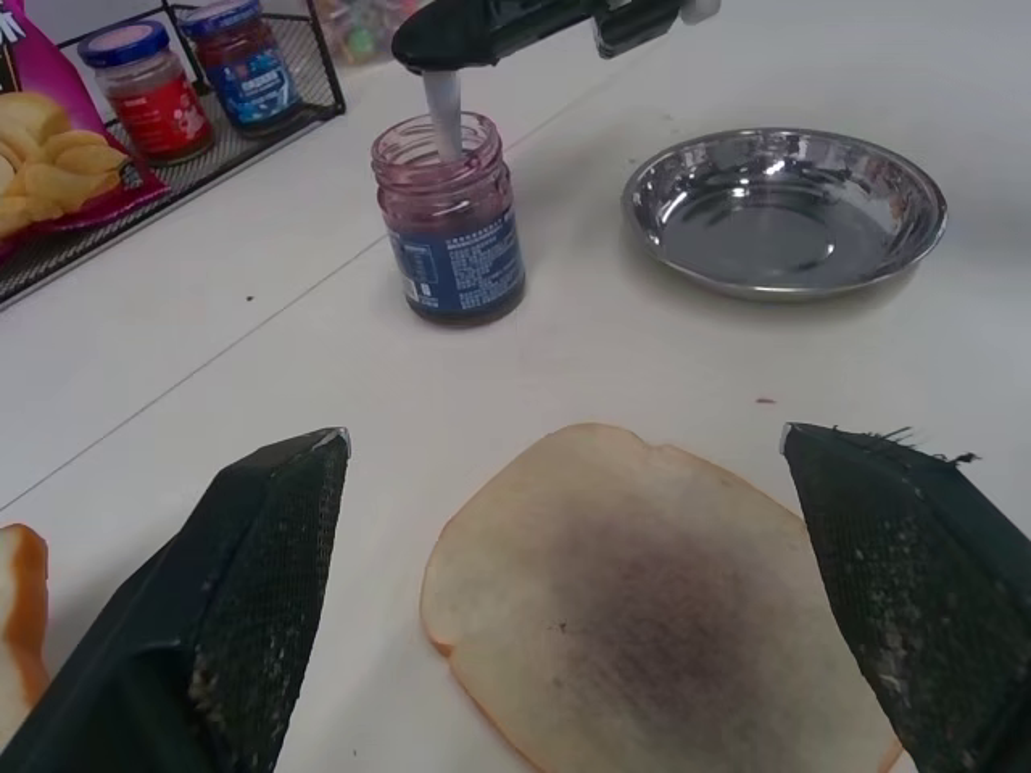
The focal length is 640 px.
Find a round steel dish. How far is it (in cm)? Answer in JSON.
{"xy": [764, 213], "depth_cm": 31.9}
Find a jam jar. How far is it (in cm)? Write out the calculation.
Position in the image: (448, 216)
Endpoints: (389, 229), (513, 209)
Span in the image = √((513 - 389)² + (229 - 209)²) = 126 px
Physical span ≈ 5.2 cm
Depth = focal length × physical span / span in the image = 640 × 5.2 / 126 = 26.4 cm
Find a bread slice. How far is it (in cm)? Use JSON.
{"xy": [624, 603], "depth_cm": 18.0}
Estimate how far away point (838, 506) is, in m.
0.087
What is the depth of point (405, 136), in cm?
25.6
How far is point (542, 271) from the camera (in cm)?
32.0
